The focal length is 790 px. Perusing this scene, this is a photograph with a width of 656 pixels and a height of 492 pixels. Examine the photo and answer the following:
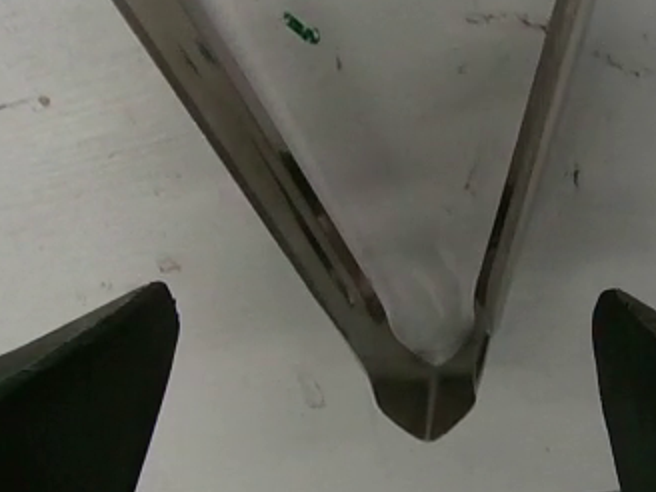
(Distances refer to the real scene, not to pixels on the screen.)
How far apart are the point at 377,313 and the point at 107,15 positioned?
0.090m

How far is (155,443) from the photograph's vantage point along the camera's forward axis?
0.800 ft

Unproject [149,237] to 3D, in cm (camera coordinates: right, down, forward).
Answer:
(-4.3, -0.2, 19.5)

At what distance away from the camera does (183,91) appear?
0.554 feet

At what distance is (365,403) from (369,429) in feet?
0.034

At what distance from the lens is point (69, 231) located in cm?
19.9

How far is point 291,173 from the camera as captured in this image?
6.89 inches

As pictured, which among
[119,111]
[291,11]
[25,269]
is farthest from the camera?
[25,269]

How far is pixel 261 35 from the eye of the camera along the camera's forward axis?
0.516 ft

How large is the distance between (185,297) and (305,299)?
0.104ft

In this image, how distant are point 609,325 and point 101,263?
4.95 inches

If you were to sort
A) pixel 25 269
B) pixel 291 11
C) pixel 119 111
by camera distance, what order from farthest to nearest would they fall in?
pixel 25 269, pixel 119 111, pixel 291 11

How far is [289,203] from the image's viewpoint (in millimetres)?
180

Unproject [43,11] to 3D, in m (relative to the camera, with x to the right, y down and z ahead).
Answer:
(-0.058, -0.048, 0.165)

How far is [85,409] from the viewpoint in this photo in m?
0.118

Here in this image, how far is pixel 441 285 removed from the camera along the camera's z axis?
18.6 cm

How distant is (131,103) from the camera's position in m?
0.173

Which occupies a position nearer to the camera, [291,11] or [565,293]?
[291,11]

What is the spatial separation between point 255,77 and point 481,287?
0.071 m

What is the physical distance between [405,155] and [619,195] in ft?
0.153

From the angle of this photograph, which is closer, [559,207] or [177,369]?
[559,207]

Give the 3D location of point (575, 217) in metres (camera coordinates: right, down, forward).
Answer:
(0.054, -0.006, 0.167)

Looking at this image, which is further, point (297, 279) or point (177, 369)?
point (177, 369)
